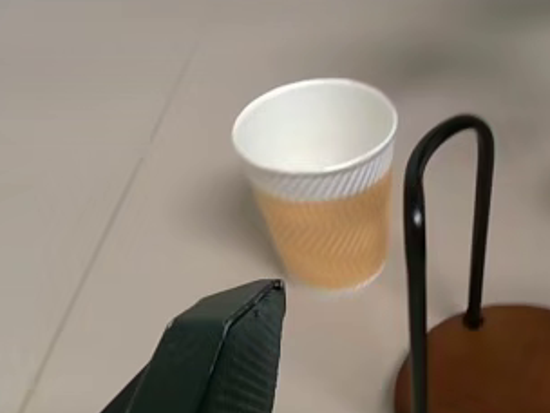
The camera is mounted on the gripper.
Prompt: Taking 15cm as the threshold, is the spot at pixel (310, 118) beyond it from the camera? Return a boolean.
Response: True

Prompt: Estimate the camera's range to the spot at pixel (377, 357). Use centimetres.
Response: 31cm.

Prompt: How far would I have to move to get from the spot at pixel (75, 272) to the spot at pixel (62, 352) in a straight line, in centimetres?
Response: 5cm.

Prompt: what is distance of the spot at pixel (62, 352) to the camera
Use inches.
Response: 14in.

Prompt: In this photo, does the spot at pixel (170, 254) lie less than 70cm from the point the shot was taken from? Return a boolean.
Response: True

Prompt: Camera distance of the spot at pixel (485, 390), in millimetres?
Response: 284mm.

